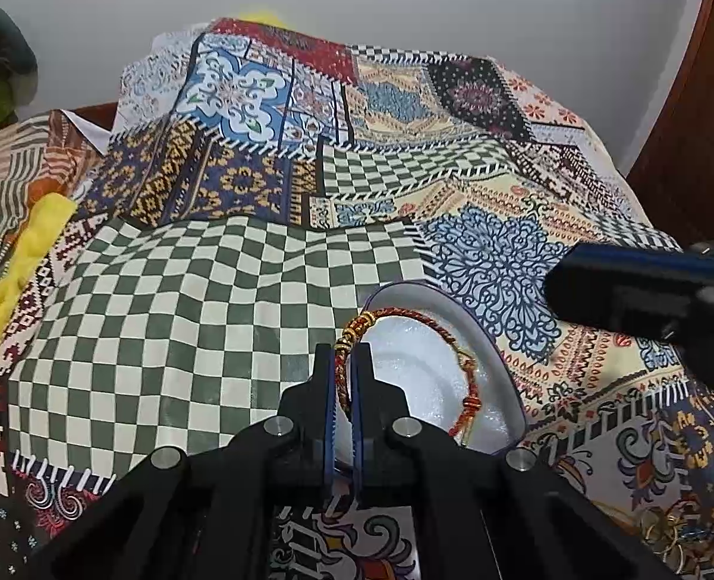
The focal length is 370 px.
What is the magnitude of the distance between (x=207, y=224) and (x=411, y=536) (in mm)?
235

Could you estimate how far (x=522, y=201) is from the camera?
11.25 inches

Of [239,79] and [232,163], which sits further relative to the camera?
[239,79]

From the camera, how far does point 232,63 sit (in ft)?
1.154

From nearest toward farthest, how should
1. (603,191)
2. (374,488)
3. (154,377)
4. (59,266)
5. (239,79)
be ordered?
(374,488) < (154,377) < (59,266) < (239,79) < (603,191)

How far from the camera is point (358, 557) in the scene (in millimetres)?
128

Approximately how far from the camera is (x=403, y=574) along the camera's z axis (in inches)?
4.78

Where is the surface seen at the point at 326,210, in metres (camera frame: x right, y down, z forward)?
(-0.026, -0.067, 0.300)

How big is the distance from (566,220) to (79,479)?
0.372 m

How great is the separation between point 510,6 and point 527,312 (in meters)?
1.419

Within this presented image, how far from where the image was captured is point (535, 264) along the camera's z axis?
238 millimetres

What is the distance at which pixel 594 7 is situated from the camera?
955mm

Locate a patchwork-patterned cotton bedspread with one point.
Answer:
(249, 296)

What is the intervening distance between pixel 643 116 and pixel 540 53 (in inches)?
36.47

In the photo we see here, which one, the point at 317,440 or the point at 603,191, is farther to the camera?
the point at 603,191

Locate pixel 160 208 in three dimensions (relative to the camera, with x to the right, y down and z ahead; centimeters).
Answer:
(-15.8, -6.4, 25.9)

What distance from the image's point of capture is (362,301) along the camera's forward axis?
0.697 feet

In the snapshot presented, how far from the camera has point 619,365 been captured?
0.169 metres
